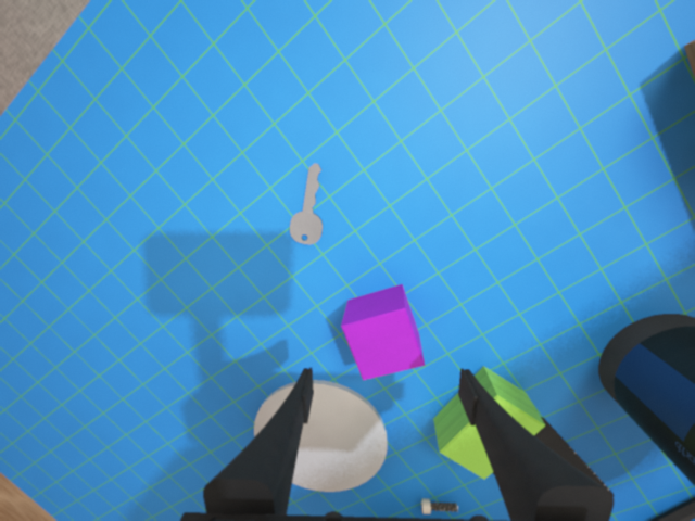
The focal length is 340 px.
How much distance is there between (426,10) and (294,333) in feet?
0.64

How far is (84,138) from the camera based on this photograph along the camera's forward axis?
0.20 m

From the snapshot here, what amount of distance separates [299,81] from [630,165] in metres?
0.18

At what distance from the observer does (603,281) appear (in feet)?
0.63

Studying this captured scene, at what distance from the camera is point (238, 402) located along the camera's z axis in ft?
0.81

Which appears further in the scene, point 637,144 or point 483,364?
point 483,364

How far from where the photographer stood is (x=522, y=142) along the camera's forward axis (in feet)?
0.57

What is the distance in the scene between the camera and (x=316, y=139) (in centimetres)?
18.5

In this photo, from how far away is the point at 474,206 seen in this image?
0.19 metres

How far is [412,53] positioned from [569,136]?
0.296ft

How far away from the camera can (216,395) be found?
0.25 meters

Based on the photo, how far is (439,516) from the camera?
258 millimetres

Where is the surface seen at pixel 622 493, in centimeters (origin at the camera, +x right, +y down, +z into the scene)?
(19.1, 16.1, 23.3)

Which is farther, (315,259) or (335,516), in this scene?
(315,259)

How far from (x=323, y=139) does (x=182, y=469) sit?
0.915 feet

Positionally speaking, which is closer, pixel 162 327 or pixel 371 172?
pixel 371 172

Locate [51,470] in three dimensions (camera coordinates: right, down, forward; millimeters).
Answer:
(-256, 181, 290)
